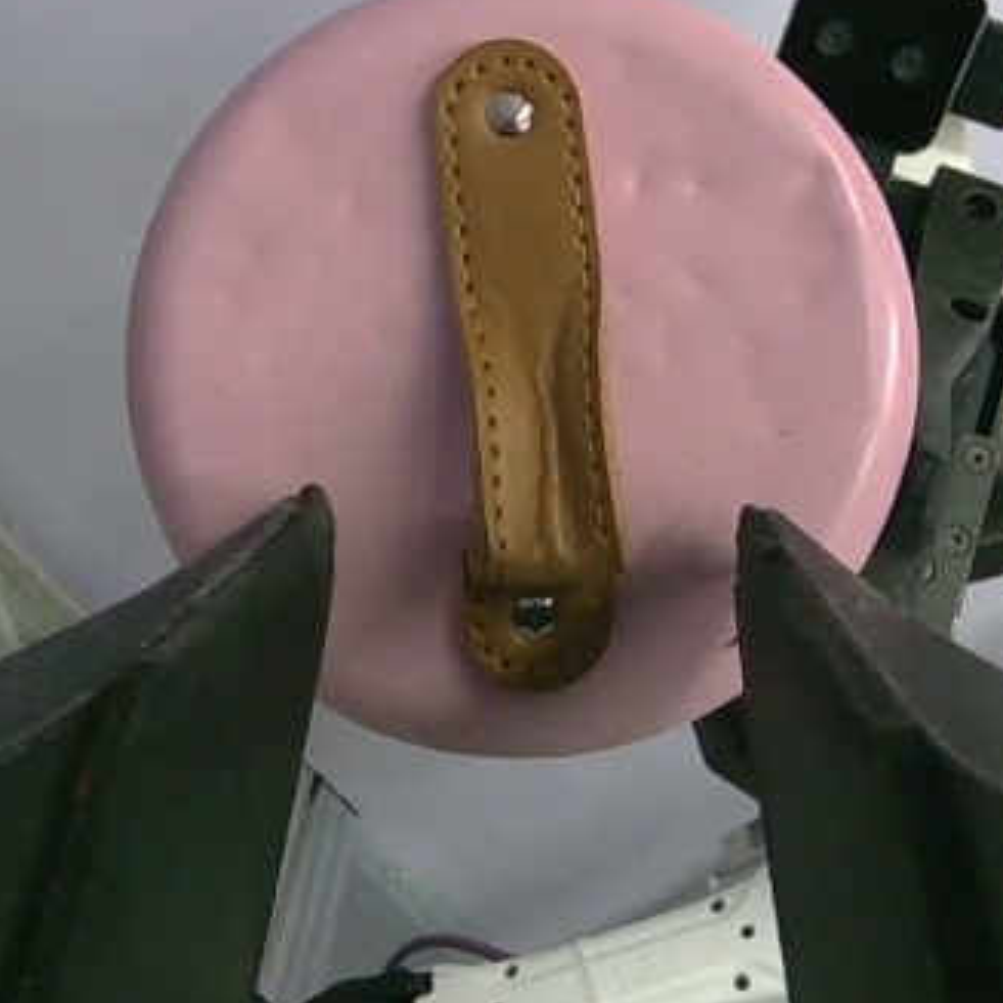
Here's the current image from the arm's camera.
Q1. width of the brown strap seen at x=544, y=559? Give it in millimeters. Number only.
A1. 16

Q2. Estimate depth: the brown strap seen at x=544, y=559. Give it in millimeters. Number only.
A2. 143

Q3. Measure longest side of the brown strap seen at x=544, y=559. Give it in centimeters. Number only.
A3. 8.0

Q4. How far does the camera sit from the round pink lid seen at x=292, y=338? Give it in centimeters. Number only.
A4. 14.9

